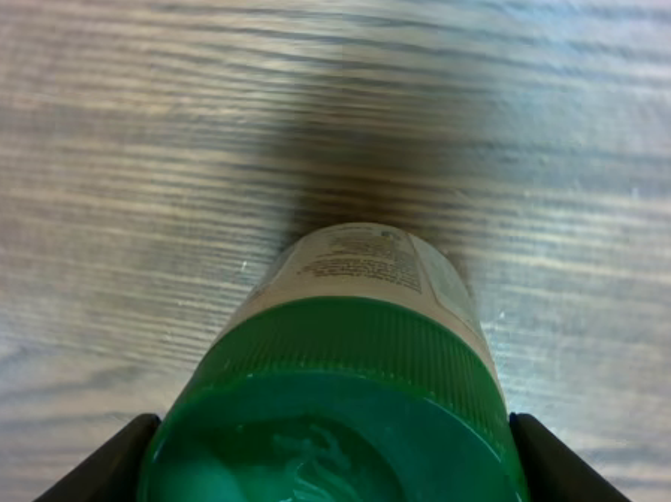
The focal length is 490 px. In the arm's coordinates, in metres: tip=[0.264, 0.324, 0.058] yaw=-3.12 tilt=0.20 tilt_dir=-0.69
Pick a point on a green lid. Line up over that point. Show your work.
Green lid: at (334, 432)
Going straight down, the gripper lands at: (336, 441)
Gap right in the picture ~ 0.003 m
Gap up in the picture ~ 0.018 m
Picture right, in the arm's axes = (cos(yaw), sin(yaw)) = (cos(-3.12), sin(-3.12)) = (-1.000, -0.022)
Picture up, in the arm's axes = (-sin(yaw), cos(yaw)) = (0.022, -1.000)
Move = gap right * picture right + gap up * picture up = 0.003 * (-1.000, -0.022) + 0.018 * (0.022, -1.000) = (-0.003, -0.018) m
Target = tip + move = (0.264, 0.324) + (-0.003, -0.018) = (0.261, 0.306) m
Length of the move = sqrt((-0.003)**2 + (-0.018)**2) = 0.018 m
Lined up to begin with (within 0.02 m)? 0.018 < 0.02, so yes
